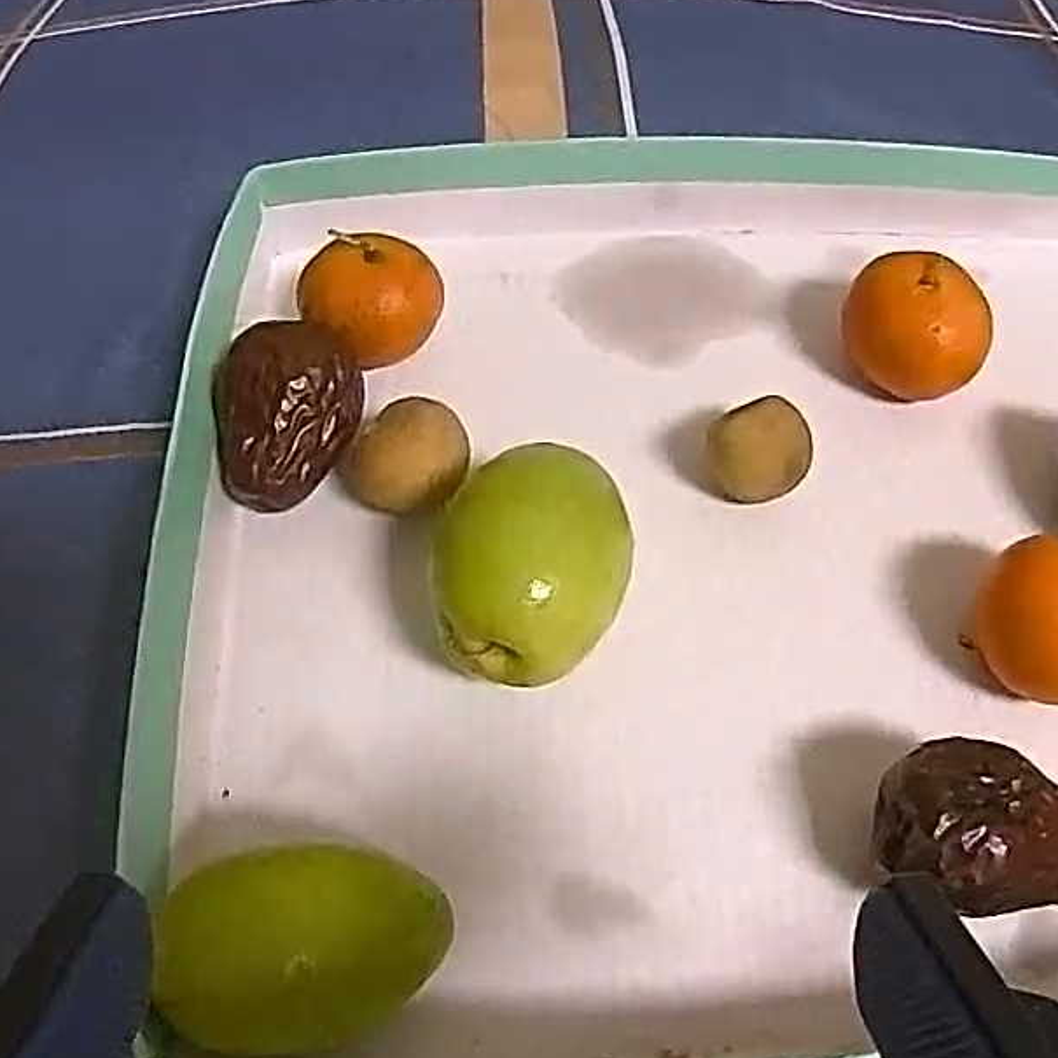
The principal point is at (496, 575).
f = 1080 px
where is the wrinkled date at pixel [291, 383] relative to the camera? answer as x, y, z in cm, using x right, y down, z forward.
(-4.5, -4.9, 23.3)
